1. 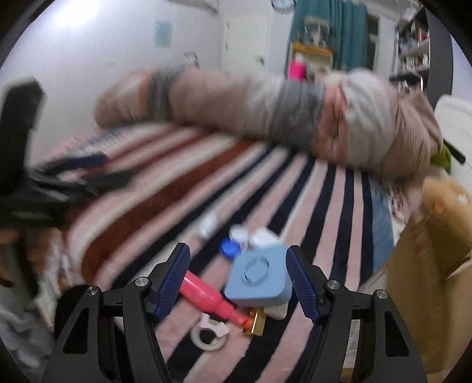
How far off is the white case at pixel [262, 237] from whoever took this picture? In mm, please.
289
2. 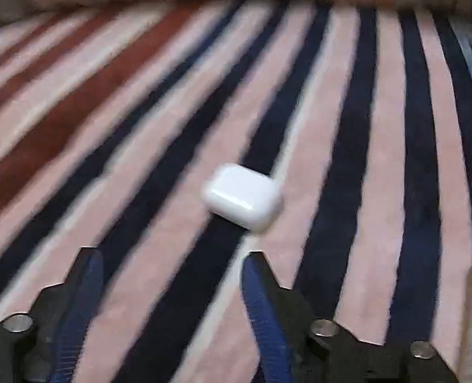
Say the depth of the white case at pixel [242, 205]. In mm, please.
243
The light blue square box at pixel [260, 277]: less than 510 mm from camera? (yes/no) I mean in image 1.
Yes
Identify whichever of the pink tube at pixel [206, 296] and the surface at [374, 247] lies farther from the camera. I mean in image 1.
surface at [374, 247]
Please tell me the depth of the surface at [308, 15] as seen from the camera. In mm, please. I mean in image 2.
480
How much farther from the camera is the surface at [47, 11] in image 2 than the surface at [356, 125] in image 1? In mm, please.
224
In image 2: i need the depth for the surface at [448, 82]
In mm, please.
345
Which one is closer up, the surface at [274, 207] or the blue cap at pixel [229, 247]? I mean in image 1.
blue cap at pixel [229, 247]
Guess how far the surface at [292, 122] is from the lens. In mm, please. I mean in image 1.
515
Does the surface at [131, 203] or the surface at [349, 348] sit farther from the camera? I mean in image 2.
surface at [131, 203]
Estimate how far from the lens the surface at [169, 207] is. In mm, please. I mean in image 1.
340
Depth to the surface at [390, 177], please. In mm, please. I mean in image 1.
473
